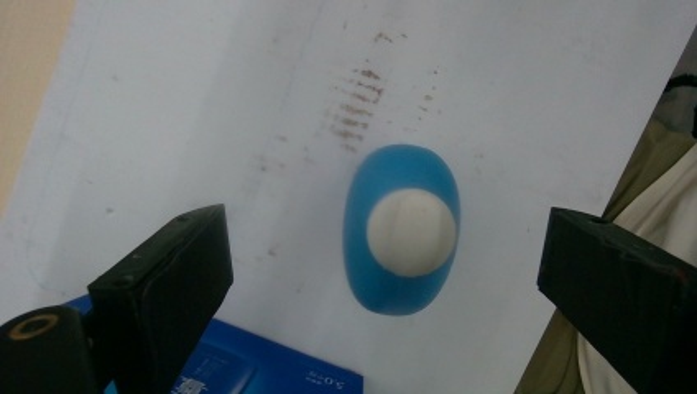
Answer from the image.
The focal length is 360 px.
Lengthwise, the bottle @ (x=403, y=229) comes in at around 0.079 m.
